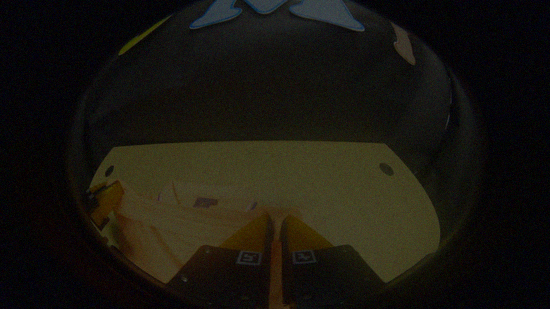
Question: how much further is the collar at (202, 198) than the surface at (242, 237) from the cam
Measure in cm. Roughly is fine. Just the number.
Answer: 10

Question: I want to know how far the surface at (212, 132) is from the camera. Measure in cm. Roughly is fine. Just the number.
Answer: 31

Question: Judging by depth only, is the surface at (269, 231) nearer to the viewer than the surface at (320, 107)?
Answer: Yes.

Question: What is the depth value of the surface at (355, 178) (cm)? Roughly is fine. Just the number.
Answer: 27

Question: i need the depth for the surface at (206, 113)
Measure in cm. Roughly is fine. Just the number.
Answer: 26

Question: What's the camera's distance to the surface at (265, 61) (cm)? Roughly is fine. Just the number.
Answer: 19

